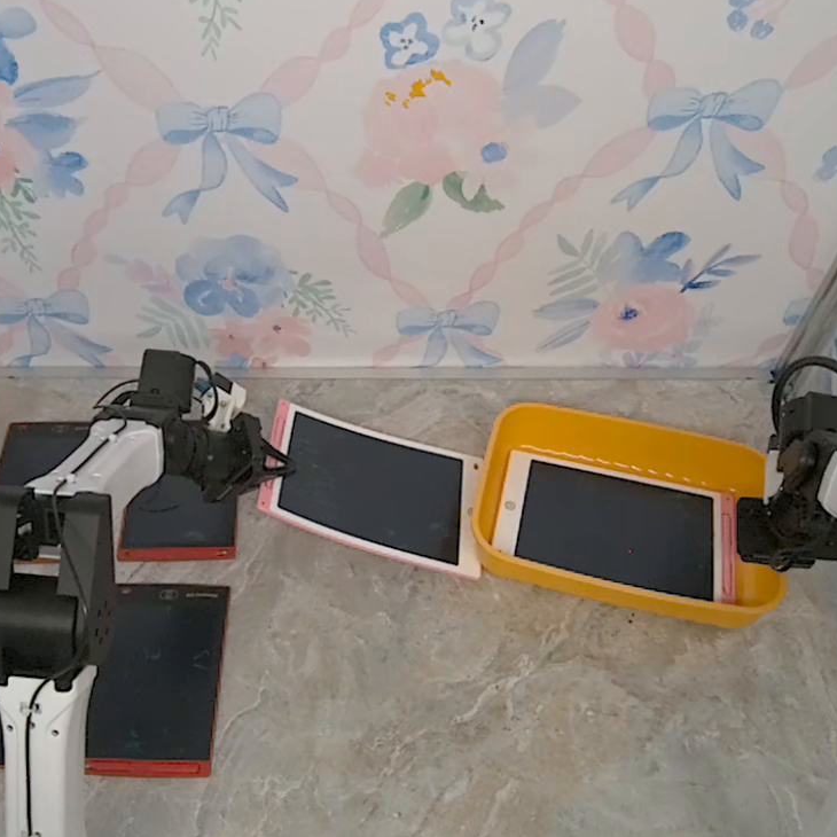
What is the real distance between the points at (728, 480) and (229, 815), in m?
0.73
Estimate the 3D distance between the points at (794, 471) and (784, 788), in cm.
34.0
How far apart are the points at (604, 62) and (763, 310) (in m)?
0.45
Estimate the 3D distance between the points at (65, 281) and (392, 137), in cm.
46.9
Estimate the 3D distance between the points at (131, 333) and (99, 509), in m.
0.65
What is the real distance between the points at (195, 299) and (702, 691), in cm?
79.6
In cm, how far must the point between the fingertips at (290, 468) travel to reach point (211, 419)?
13.1
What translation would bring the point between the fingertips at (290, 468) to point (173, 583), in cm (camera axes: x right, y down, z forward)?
-13.8, 13.6, -2.0
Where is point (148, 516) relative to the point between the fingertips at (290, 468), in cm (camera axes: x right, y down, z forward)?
-18.1, 6.1, 4.2
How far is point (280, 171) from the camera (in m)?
1.03
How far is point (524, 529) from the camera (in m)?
1.05
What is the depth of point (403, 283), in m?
1.16
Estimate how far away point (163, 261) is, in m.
1.12
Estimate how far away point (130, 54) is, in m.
0.92
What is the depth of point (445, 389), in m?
1.21
